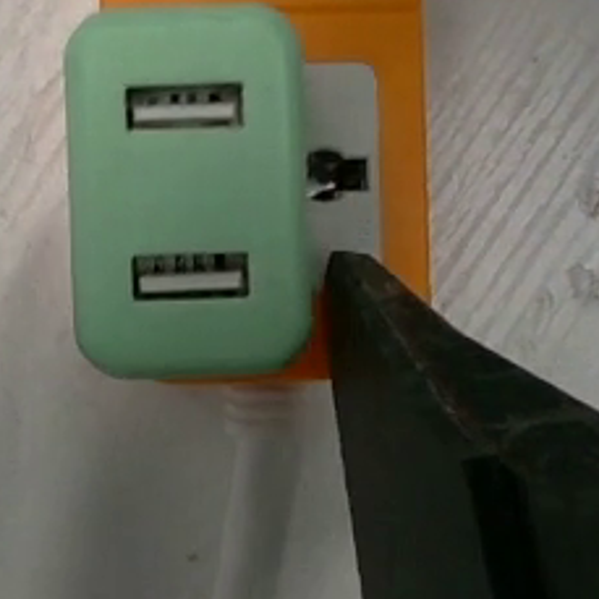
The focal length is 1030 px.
If a gradient fades the image to black at its top edge, which of the glossy orange power strip or the green plug would be dimmed more?
Answer:
The glossy orange power strip
Should a planner that only sees the left half of the picture be able to grasp the green plug?
Answer:
Yes
Scrolling through this picture from its lower end, which of the glossy orange power strip or the green plug do you come across first?
Answer:
The green plug
If the green plug drifted to the left in the image, would it gain clearance from the glossy orange power strip?
Answer:
Yes
